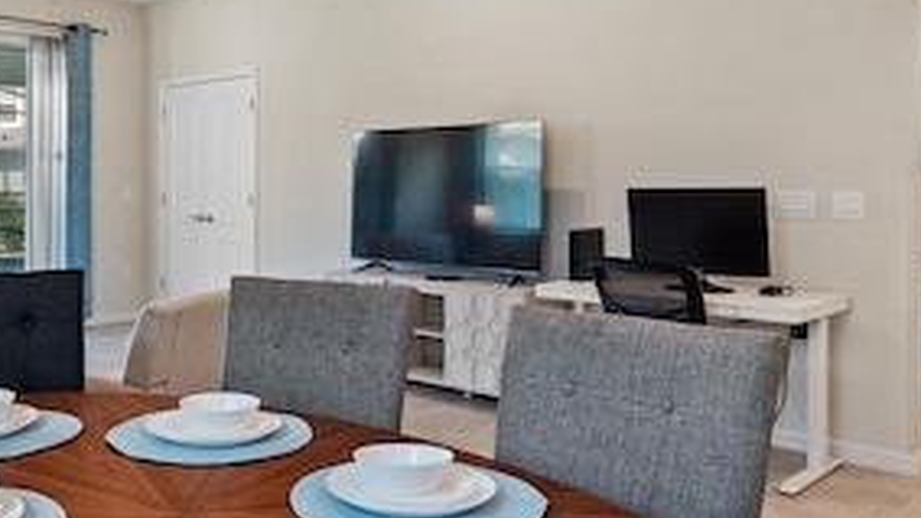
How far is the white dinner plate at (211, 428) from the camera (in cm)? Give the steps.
Edges: (142, 424), (282, 424)
Actual span ≈ 26.2 cm
Apparent span = 282 - 142 = 140 px
Focal length ≈ 870 px
Depth = focal length * actual span / apparent span = 870 * 26.2 / 140 = 162.8 cm
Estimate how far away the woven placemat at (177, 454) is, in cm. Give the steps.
Edges: (105, 443), (311, 440)
Actual span ≈ 37.5 cm
Apparent span = sqrt((311 - 105)^2 + (443 - 440)^2) = 206 px
Depth = focal length * actual span / apparent span = 870 * 37.5 / 206 = 158.4 cm
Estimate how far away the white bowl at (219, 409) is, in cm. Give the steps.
Edges: (178, 406), (260, 413)
Actual span ≈ 15.7 cm
Apparent span = sqrt((260 - 178)^2 + (413 - 406)^2) = 82 px
Depth = focal length * actual span / apparent span = 870 * 15.7 / 82 = 166.6 cm
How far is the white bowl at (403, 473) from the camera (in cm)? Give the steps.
Edges: (352, 461), (454, 461)
Actual span ≈ 15.6 cm
Apparent span = 454 - 352 = 102 px
Depth = focal length * actual span / apparent span = 870 * 15.6 / 102 = 133.1 cm
